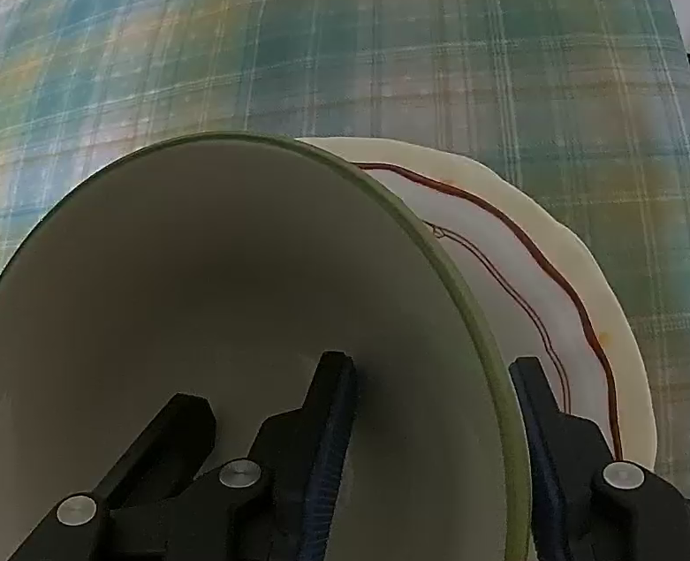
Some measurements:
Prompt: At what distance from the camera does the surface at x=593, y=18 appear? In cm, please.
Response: Its depth is about 20.9 centimeters.

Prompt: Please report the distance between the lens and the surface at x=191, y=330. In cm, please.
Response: Approximately 13.6 centimeters.

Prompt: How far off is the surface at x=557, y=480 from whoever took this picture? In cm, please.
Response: Its depth is about 7.5 centimeters.

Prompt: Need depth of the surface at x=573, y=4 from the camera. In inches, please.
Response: The camera is 8.4 inches from the surface at x=573, y=4.

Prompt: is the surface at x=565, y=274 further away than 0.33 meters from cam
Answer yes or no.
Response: No.

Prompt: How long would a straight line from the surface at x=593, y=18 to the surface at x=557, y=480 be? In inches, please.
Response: Estimated: 8.6 inches.

